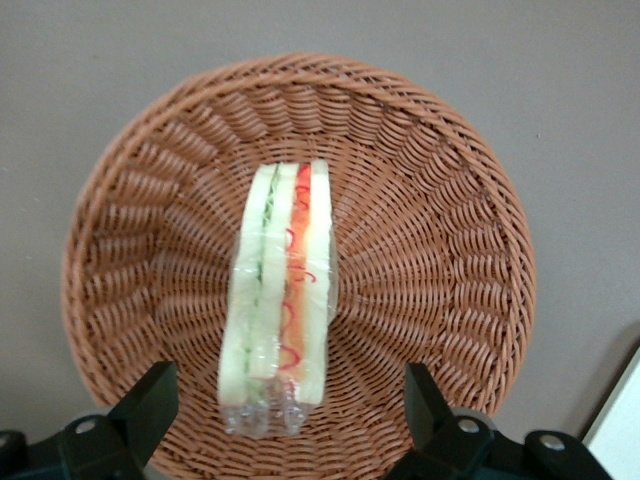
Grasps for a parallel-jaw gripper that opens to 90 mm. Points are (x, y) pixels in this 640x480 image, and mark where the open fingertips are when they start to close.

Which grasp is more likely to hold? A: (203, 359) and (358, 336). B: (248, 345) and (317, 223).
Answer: A

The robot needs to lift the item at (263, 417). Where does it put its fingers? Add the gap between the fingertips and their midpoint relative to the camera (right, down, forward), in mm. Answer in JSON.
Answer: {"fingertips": [[212, 284], [352, 286]], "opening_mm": 71, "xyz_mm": [-21, 21, 199]}

